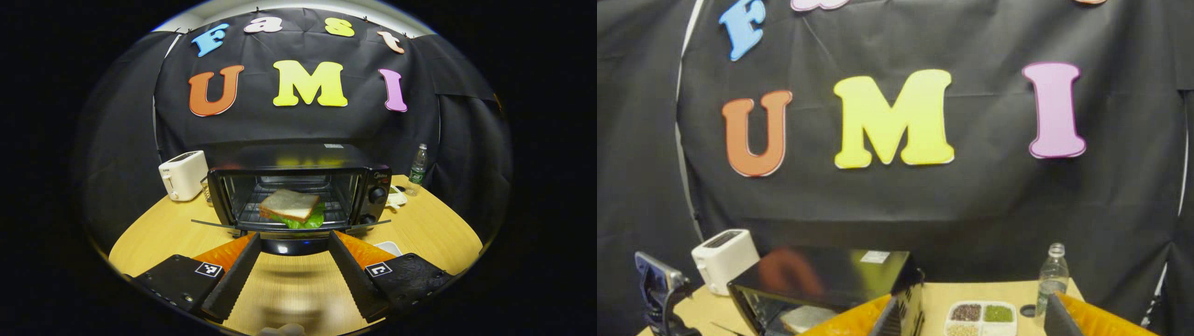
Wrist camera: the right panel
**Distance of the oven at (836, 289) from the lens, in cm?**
about 46 cm

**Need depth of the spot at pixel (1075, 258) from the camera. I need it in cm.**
about 71 cm

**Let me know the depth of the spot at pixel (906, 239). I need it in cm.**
about 84 cm

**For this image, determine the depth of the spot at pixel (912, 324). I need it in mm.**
about 488 mm

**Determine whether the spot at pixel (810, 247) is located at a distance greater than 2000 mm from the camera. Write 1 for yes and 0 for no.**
0

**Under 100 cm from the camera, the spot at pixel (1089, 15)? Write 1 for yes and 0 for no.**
1

